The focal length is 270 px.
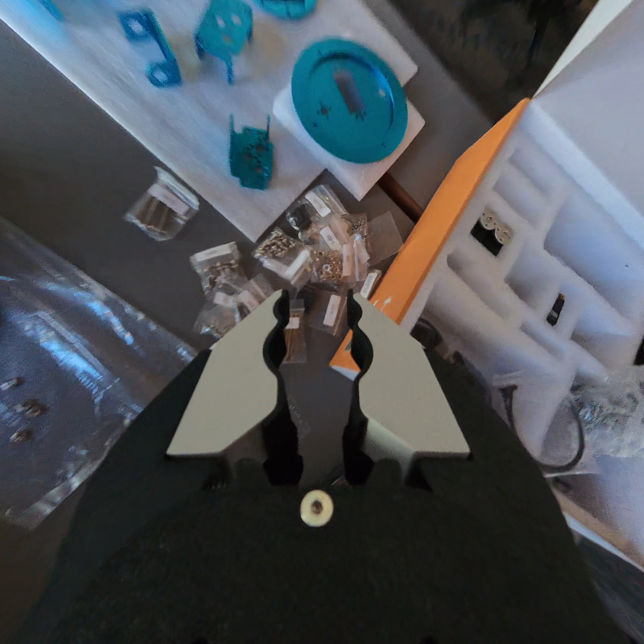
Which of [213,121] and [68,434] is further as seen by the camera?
[213,121]

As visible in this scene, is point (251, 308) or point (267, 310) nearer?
point (267, 310)

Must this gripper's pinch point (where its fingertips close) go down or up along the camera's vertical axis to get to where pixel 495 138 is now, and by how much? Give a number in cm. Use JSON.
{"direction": "up", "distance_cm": 15.0}

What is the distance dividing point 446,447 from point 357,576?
1.33 inches

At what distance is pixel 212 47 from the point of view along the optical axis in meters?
0.227

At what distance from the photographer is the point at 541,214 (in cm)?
25.8

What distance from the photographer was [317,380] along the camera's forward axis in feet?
0.862

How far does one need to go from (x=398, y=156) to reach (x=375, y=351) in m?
0.273

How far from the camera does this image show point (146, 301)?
230mm

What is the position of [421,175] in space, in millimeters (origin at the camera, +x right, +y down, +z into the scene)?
(113, -166, 307)

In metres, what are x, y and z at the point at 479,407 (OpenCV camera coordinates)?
(0.043, 0.023, 0.073)

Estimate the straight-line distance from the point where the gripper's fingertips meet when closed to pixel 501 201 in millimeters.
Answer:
212

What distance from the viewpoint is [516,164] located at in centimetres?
25.9

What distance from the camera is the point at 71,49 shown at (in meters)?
0.223

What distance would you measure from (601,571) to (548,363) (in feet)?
6.386

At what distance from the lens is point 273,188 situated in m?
0.259

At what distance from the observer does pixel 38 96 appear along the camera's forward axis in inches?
8.59

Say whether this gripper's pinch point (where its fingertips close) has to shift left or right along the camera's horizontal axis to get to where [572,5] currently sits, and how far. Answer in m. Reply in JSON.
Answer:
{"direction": "right", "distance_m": 1.093}

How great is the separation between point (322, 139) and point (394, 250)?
0.125 meters

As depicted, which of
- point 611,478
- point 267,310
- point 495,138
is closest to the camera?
point 267,310

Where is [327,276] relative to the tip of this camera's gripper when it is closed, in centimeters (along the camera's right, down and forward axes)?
(0.7, -2.9, 11.0)

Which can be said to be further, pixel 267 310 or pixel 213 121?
pixel 213 121

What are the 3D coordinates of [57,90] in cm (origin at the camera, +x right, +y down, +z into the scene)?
(-21.7, -19.0, 22.2)

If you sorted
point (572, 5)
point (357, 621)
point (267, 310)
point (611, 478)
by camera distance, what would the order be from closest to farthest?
point (357, 621) < point (267, 310) < point (611, 478) < point (572, 5)

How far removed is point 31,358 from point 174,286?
0.379 ft

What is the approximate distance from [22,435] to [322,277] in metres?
0.267

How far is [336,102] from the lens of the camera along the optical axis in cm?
26.1
